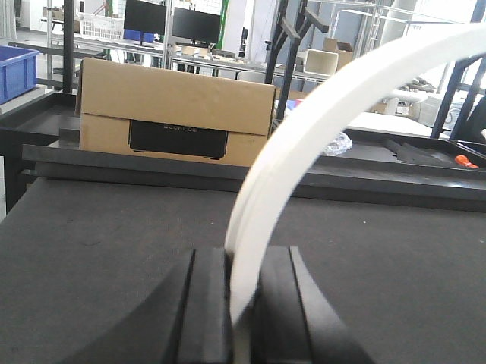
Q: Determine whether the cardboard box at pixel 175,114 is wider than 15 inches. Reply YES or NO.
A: NO
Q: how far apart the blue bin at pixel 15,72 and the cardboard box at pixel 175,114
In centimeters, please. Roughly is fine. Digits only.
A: 89
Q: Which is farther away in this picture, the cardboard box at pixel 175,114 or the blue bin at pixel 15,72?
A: blue bin
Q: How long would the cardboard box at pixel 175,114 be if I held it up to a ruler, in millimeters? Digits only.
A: 452
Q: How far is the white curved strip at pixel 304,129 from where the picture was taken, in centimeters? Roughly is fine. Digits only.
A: 8
